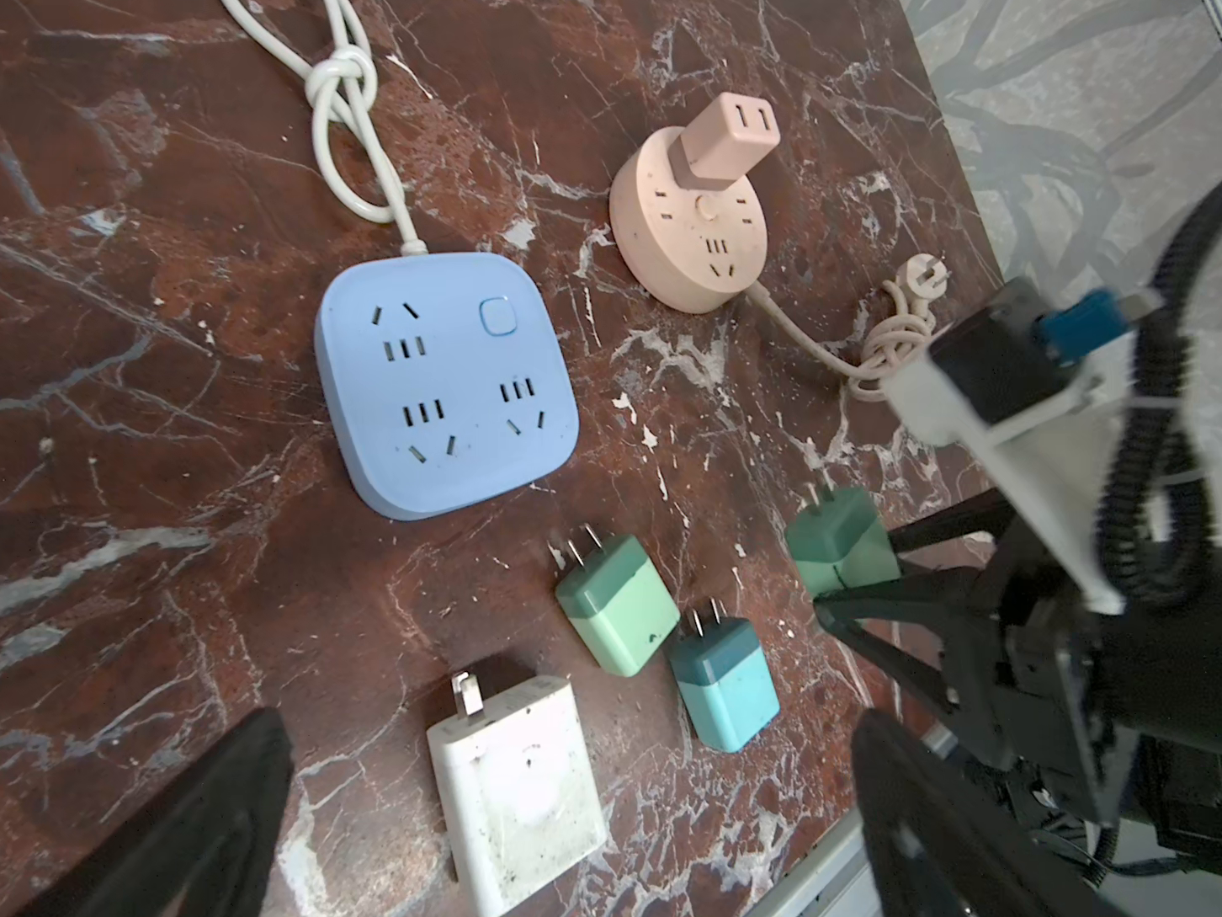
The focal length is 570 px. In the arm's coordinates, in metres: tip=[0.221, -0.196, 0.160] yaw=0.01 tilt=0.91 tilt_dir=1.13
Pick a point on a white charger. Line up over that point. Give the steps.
White charger: pixel (516, 783)
Where the gripper would land: (377, 679)
Error right in the picture ≈ 0.046 m
Error up in the picture ≈ -0.032 m
Picture right, in the arm's axes = (cos(yaw), sin(yaw)) = (cos(0.01), sin(0.01)) = (1.000, 0.010)
Picture up, in the arm's axes = (-sin(yaw), cos(yaw)) = (-0.010, 1.000)
Move = error right · picture right + error up · picture up = 0.046 · (1.000, 0.010) + (-0.032) · (-0.010, 1.000) = (0.046, -0.032) m
Target = tip + move = (0.221, -0.196) + (0.046, -0.032) = (0.267, -0.228) m
Length of the move = √(0.046² + (-0.032)²) = 0.056 m
Lined up already (within 0.02 m)? 0.056 ≥ 0.02, so no
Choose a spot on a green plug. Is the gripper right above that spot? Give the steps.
Green plug: pixel (836, 537)
Where the gripper would land: (377, 679)
Error right in the picture ≈ 0.175 m
Error up in the picture ≈ 0.052 m
Picture right, in the arm's axes = (cos(yaw), sin(yaw)) = (cos(0.01), sin(0.01)) = (1.000, 0.010)
Picture up, in the arm's axes = (-sin(yaw), cos(yaw)) = (-0.010, 1.000)
Move = error right · picture right + error up · picture up = 0.175 · (1.000, 0.010) + 0.052 · (-0.010, 1.000) = (0.174, 0.054) m
Target = tip + move = (0.221, -0.196) + (0.174, 0.054) = (0.395, -0.142) m
Length of the move = √(0.174² + 0.054²) = 0.182 m
Lined up (within 0.02 m)? 0.182 ≥ 0.02, so no
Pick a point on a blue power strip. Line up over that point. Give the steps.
Blue power strip: pixel (448, 393)
Where the gripper would land: (377, 679)
Error right in the picture ≈ 0.010 m
Error up in the picture ≈ 0.101 m
Picture right, in the arm's axes = (cos(yaw), sin(yaw)) = (cos(0.01), sin(0.01)) = (1.000, 0.010)
Picture up, in the arm's axes = (-sin(yaw), cos(yaw)) = (-0.010, 1.000)
Move = error right · picture right + error up · picture up = 0.010 · (1.000, 0.010) + 0.101 · (-0.010, 1.000) = (0.009, 0.101) m
Target = tip + move = (0.221, -0.196) + (0.009, 0.101) = (0.230, -0.095) m
Length of the move = √(0.009² + 0.101²) = 0.101 m
Lined up already (within 0.02 m)? 0.101 ≥ 0.02, so no
